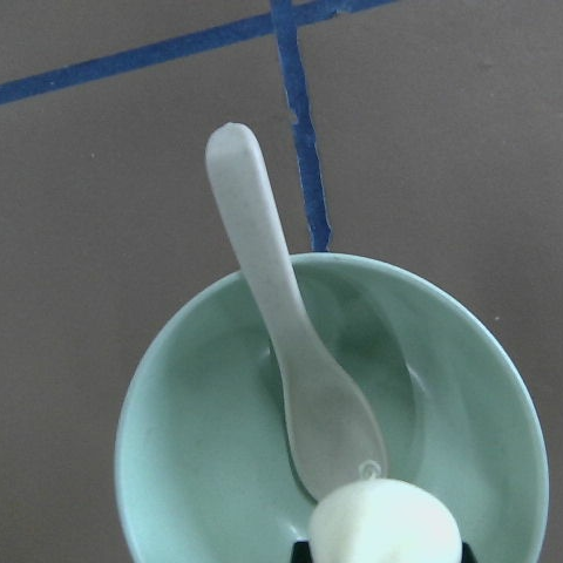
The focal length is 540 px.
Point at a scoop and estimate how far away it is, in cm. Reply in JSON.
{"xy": [381, 521], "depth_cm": 13.9}
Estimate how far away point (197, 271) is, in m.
0.24
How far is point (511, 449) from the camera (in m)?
0.17
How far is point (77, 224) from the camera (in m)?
0.25
